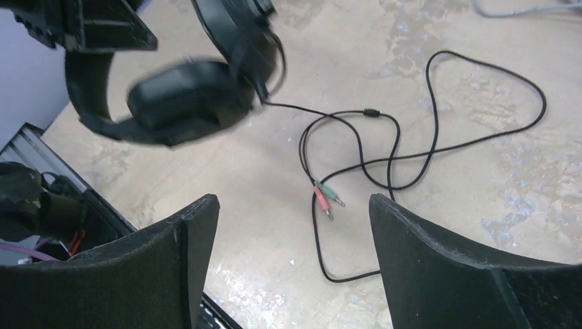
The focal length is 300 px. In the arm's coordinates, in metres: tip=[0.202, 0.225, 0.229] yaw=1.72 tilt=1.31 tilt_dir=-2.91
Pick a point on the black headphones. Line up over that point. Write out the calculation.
Black headphones: pixel (189, 102)
Going straight down, the gripper lands at: (353, 253)
Gap right in the picture: about -0.066 m
Gap up in the picture: about 0.067 m
Picture right, in the arm's axes = (cos(yaw), sin(yaw)) = (cos(1.72), sin(1.72)) = (-0.149, 0.989)
Picture up, in the arm's axes = (-sin(yaw), cos(yaw)) = (-0.989, -0.149)
Move = gap right * picture right + gap up * picture up = -0.066 * (-0.149, 0.989) + 0.067 * (-0.989, -0.149) = (-0.056, -0.075) m
Target = tip + move = (0.202, 0.225) + (-0.056, -0.075) = (0.146, 0.150) m
Distance to move = sqrt((-0.056)^2 + (-0.075)^2) = 0.094 m
Already lined up (within 0.02 m)? 0.094 >= 0.02, so no
